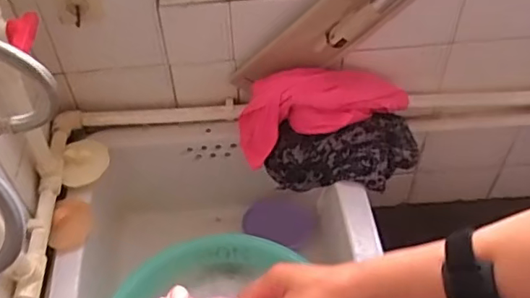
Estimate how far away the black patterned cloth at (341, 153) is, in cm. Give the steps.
Opposite edges: (267, 156), (419, 158)
Real span ≈ 21.1 cm
Span in pixels = sqrt((419 - 267)^2 + (158 - 156)^2) = 152 px
Focal length ≈ 560 px
Depth = focal length * real span / span in pixels = 560 * 21.1 / 152 = 77.7 cm
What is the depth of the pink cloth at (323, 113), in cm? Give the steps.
Opposite edges: (245, 157), (406, 92)
Real span ≈ 24.5 cm
Span in pixels = sqrt((406 - 245)^2 + (157 - 92)^2) = 174 px
Depth = focal length * real span / span in pixels = 560 * 24.5 / 174 = 78.9 cm
